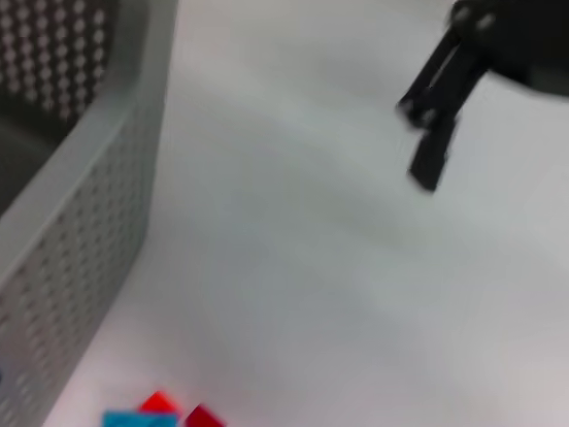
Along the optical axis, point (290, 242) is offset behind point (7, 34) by 2.0 inches.
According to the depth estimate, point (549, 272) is 15.0 inches from the camera.
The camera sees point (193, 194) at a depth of 14.0 inches.
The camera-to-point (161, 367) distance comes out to 11.6 inches.
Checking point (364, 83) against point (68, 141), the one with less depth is point (68, 141).
